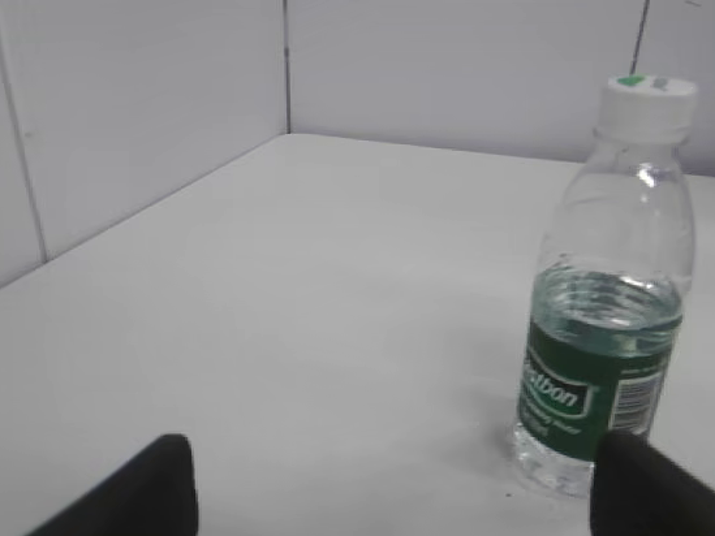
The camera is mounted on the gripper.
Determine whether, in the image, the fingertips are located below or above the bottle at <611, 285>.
The fingertips appear below the bottle at <611, 285> in the image.
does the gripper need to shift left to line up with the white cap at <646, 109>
no
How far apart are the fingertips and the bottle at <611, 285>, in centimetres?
It measures 16.0 centimetres.
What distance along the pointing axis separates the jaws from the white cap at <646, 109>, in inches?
Approx. 5.3 inches.
